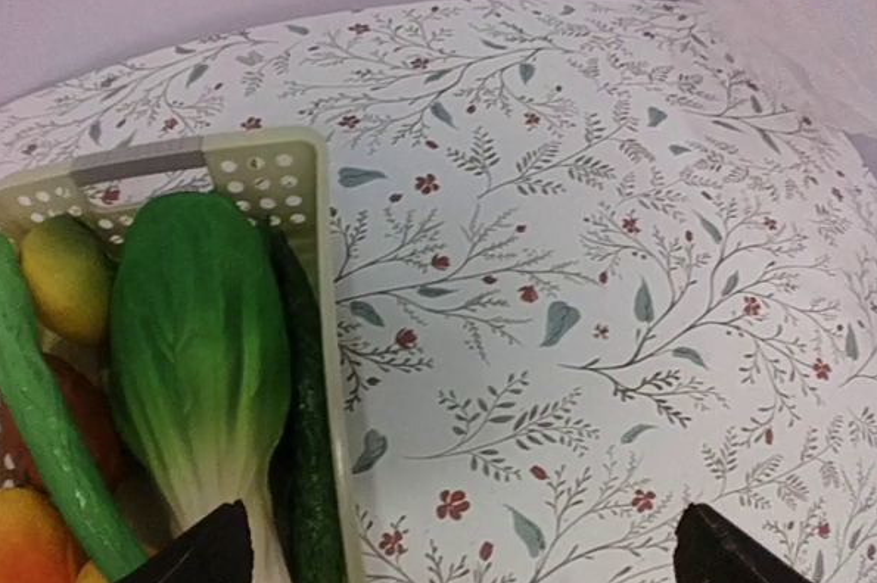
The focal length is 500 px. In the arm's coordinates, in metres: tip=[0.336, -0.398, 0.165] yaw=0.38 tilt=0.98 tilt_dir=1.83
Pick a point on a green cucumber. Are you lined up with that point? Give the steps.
Green cucumber: at (311, 535)
Where the gripper would land if lowered straight down: (410, 544)
Gap right in the picture ≈ -0.045 m
Gap up in the picture ≈ 0.001 m
Picture right, in the arm's axes = (cos(yaw), sin(yaw)) = (cos(0.38), sin(0.38)) = (0.929, 0.371)
Picture up, in the arm's axes = (-sin(yaw), cos(yaw)) = (-0.371, 0.929)
Move = gap right · picture right + gap up · picture up = -0.045 · (0.929, 0.371) + 0.001 · (-0.371, 0.929) = (-0.042, -0.016) m
New position = tip + move = (0.336, -0.398) + (-0.042, -0.016) = (0.294, -0.414) m
Distance to move = √((-0.042)² + (-0.016)²) = 0.045 m
Lined up (within 0.02 m)? 0.045 ≥ 0.02, so no
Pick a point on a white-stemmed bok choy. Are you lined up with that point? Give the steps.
White-stemmed bok choy: at (199, 354)
Where the gripper would land if lowered straight down: (410, 544)
Gap right in the picture ≈ -0.095 m
Gap up in the picture ≈ 0.067 m
Picture right, in the arm's axes = (cos(yaw), sin(yaw)) = (cos(0.38), sin(0.38)) = (0.929, 0.371)
Picture up, in the arm's axes = (-sin(yaw), cos(yaw)) = (-0.371, 0.929)
Move = gap right · picture right + gap up · picture up = -0.095 · (0.929, 0.371) + 0.067 · (-0.371, 0.929) = (-0.113, 0.027) m
New position = tip + move = (0.336, -0.398) + (-0.113, 0.027) = (0.223, -0.371) m
Distance to move = √((-0.113)² + 0.027²) = 0.116 m
Lined up (within 0.02 m)? 0.116 ≥ 0.02, so no
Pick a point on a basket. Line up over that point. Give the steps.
Basket: at (271, 170)
Where the gripper would land if lowered straight down: (410, 544)
Gap right in the picture ≈ -0.083 m
Gap up in the picture ≈ 0.169 m
Picture right, in the arm's axes = (cos(yaw), sin(yaw)) = (cos(0.38), sin(0.38)) = (0.929, 0.371)
Picture up, in the arm's axes = (-sin(yaw), cos(yaw)) = (-0.371, 0.929)
Move = gap right · picture right + gap up · picture up = -0.083 · (0.929, 0.371) + 0.169 · (-0.371, 0.929) = (-0.140, 0.126) m
New position = tip + move = (0.336, -0.398) + (-0.140, 0.126) = (0.196, -0.272) m
Distance to move = √((-0.140)² + 0.126²) = 0.188 m
Lined up already (within 0.02 m)? 0.188 ≥ 0.02, so no
